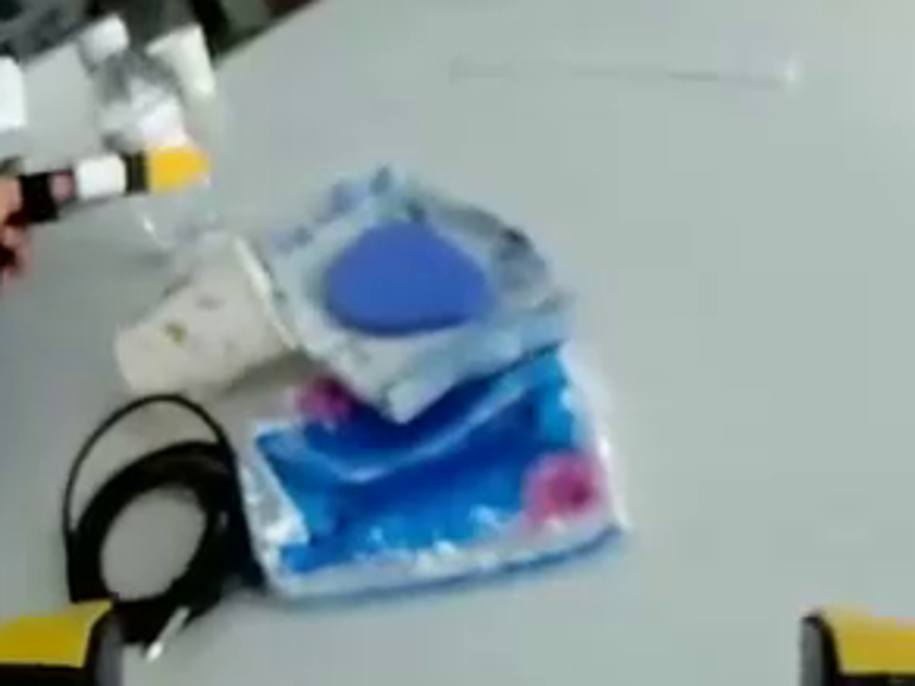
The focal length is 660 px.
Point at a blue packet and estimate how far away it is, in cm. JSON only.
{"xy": [493, 487], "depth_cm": 24.5}
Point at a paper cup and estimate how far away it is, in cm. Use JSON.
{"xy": [214, 330], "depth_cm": 29.7}
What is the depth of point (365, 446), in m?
0.258
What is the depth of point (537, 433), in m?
0.247
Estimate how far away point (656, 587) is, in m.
0.208
